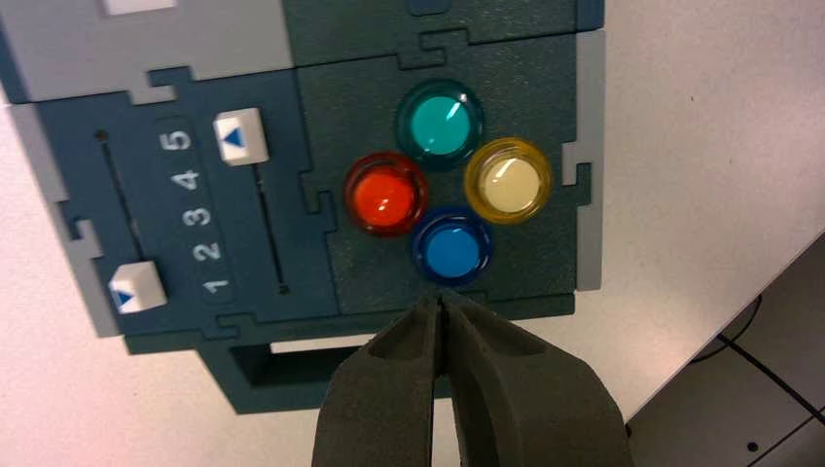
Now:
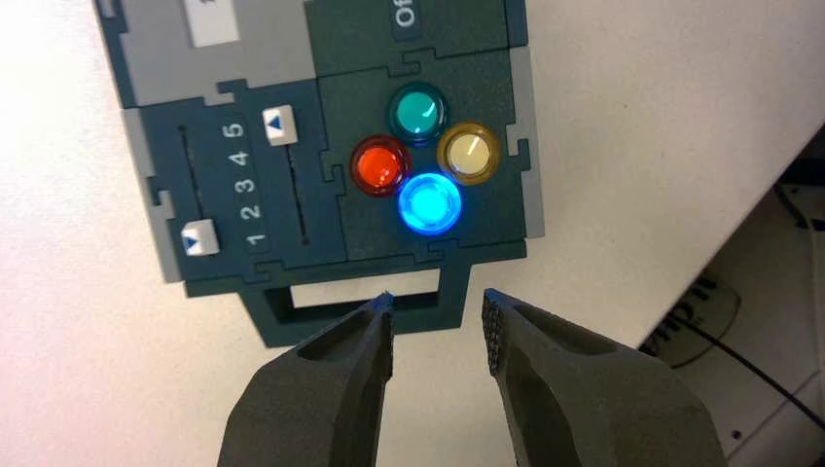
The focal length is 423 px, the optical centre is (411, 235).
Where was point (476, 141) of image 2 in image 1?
[519, 164]
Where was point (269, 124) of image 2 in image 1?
[224, 138]
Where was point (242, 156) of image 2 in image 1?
[191, 176]
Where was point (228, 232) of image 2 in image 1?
[177, 276]
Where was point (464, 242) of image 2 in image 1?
[495, 295]
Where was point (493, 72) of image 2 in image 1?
[551, 67]
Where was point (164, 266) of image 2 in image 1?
[95, 316]
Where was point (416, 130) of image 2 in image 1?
[437, 147]
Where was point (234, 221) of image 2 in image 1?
[186, 262]
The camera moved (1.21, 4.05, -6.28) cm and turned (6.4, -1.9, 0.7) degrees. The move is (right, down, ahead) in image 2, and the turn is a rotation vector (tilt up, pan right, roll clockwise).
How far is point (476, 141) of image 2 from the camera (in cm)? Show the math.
In image 1: (519, 164)
Lens distortion: small
Without the rotation = (519, 164) rotated by (-6.4, 1.9, -0.7) degrees = (532, 210)
Disparity in y = 210 − 141 = 69 px
Pixels from centre = 210 − 235 = -25 px
Depth = (focal length × move down − pixels from centre × move ahead) ÷ disparity = (423 × 4.05 − (-25) × (-6.28)) ÷ 69 = (1713.15 − 157) ÷ 69 = 1556.15 ÷ 69 = 22.6 cm
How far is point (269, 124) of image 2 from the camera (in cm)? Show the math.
In image 1: (224, 138)
Lens distortion: small
Without the rotation = (224, 138) rotated by (-6.4, 1.9, -0.7) degrees = (243, 190)
Disparity in y = 190 − 124 = 66 px
Pixels from centre = 190 − 235 = -45 px
Depth = (focal length × move down − pixels from centre × move ahead) ÷ disparity = (423 × 4.05 − (-45) × (-6.28)) ÷ 66 = (1713.15 − 282.6) ÷ 66 = 1430.55 ÷ 66 = 21.7 cm
